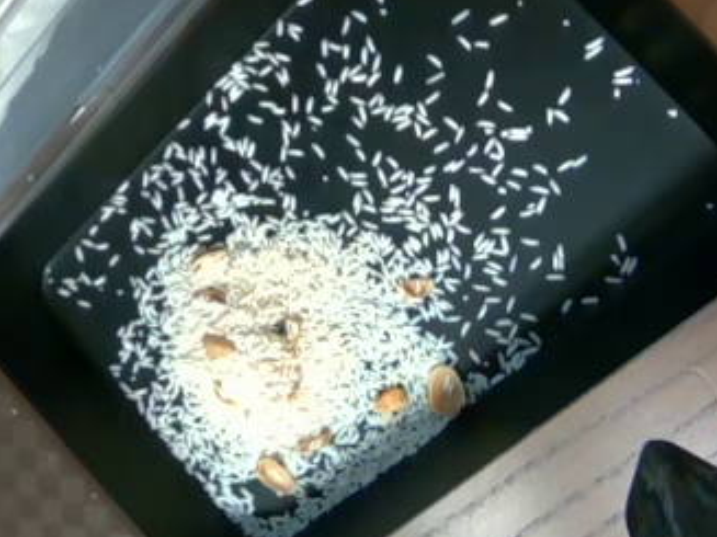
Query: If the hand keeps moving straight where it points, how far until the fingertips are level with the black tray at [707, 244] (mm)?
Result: 156 millimetres.
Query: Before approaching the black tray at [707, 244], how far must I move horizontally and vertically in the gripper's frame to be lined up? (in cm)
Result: Right 15.3 centimetres, down 3.3 centimetres.
